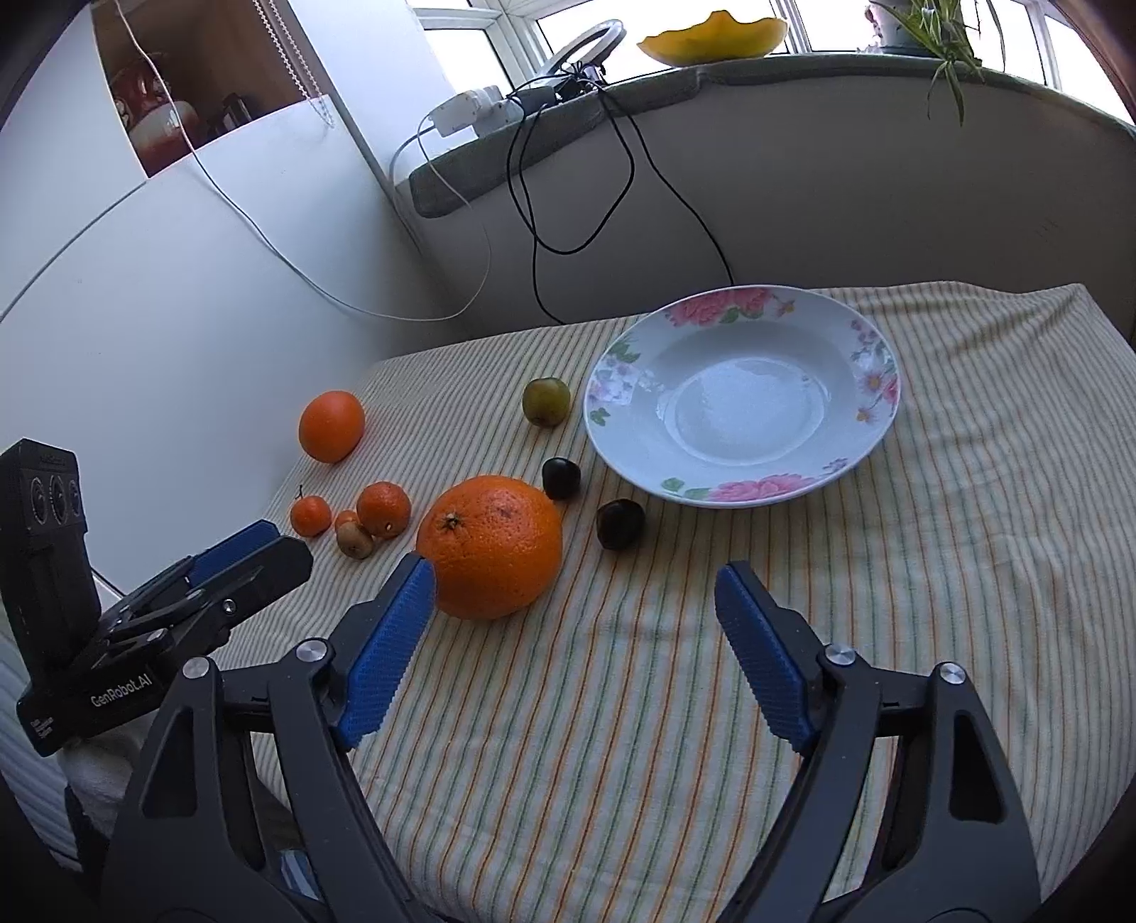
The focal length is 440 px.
> How wide is the green fruit at (547, 402), for grasping purposes?
34 mm.
> Could you estimate how far the big orange at (490, 546) is from the camera?
177 mm.
> For the log: distance between the empty floral plate at (741, 393) and the big orange at (490, 546)?
168 mm.
> distance from camera to the empty floral plate at (741, 393)?
245 mm.
